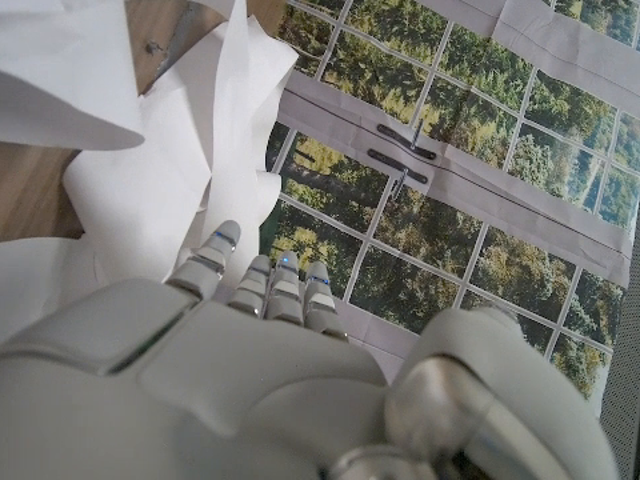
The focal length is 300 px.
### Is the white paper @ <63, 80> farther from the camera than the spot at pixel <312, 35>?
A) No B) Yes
A) No

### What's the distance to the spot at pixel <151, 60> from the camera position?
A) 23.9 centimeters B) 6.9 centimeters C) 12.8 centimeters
A) 23.9 centimeters

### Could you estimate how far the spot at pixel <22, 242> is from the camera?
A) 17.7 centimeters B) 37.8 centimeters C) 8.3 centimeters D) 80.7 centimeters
A) 17.7 centimeters

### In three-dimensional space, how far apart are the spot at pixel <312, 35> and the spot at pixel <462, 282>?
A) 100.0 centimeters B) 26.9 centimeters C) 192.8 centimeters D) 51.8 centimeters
D) 51.8 centimeters

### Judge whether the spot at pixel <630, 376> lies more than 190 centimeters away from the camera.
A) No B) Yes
A) No

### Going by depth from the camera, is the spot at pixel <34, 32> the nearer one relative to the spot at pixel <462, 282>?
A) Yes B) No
A) Yes

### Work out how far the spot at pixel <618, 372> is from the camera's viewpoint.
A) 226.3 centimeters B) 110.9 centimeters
B) 110.9 centimeters

